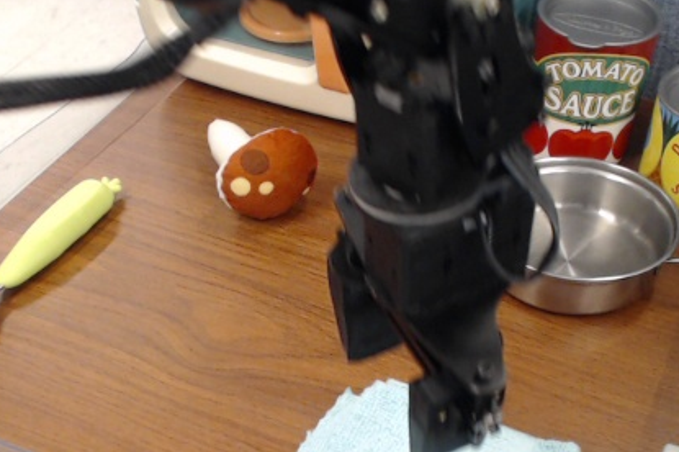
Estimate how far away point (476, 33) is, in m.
0.234
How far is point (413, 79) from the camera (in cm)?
26.3
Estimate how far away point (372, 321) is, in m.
0.375
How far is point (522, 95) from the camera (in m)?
0.269
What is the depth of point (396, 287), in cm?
30.9
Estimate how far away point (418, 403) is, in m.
0.322
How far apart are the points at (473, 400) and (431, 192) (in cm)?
6.9
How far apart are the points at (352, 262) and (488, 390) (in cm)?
8.3
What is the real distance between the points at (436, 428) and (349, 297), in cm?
6.6
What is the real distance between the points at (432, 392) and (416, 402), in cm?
1.1
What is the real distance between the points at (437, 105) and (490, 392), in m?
0.087
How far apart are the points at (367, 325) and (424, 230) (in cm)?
9.8
